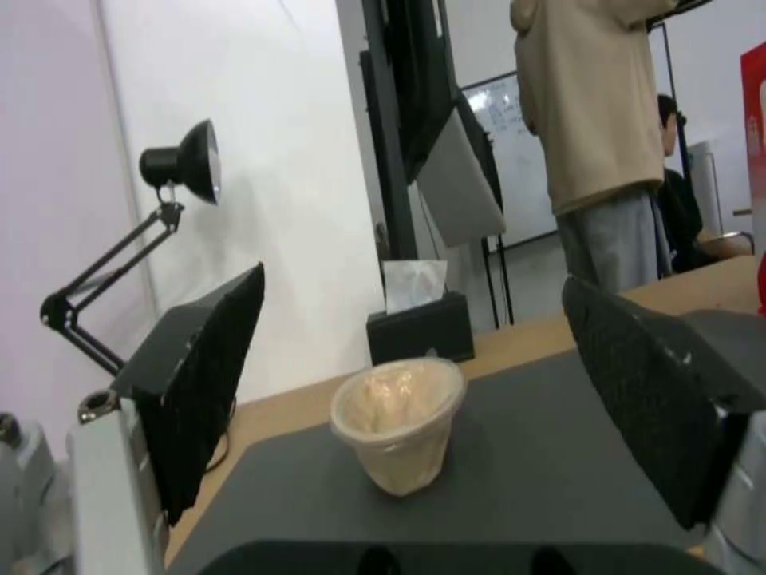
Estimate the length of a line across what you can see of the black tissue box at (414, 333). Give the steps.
Real size ≈ 19.4 cm
Edges: (368, 341), (470, 324)
Size in pixels = √((470 − 368)² + (341 − 324)²) = 103 px
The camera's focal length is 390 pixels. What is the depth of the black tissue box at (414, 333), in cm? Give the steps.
Distance from the camera = focal length × real size / size in pixels = 390 × 19.4 / 103 = 73.5 cm
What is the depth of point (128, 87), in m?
0.940
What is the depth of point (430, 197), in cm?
224.5
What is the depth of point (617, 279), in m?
1.285
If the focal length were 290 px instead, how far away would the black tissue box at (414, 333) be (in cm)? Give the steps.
Distance from the camera = focal length × real size / size in pixels = 290 × 19.4 / 103 = 54.6 cm
